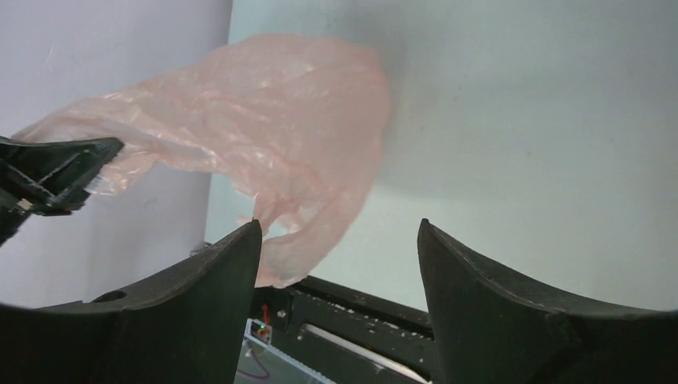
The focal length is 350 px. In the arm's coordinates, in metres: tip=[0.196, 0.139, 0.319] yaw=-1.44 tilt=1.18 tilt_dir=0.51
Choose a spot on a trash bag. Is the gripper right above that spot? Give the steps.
Trash bag: at (267, 116)
Going straight down, the gripper lands at: (530, 237)
Gap right in the image ≈ -0.211 m
Gap up in the image ≈ 0.137 m
Image right, in the arm's axes = (cos(yaw), sin(yaw)) = (cos(-1.44), sin(-1.44)) = (0.130, -0.991)
Image up, in the arm's axes = (-sin(yaw), cos(yaw)) = (0.991, 0.130)
Move = gap right × image right + gap up × image up = -0.211 × (0.130, -0.991) + 0.137 × (0.991, 0.130) = (0.108, 0.227) m
Target = tip + move = (0.196, 0.139) + (0.108, 0.227) = (0.304, 0.366) m
Distance to move = √(0.108² + 0.227²) = 0.251 m
Lined up (within 0.02 m)? 0.251 ≥ 0.02, so no
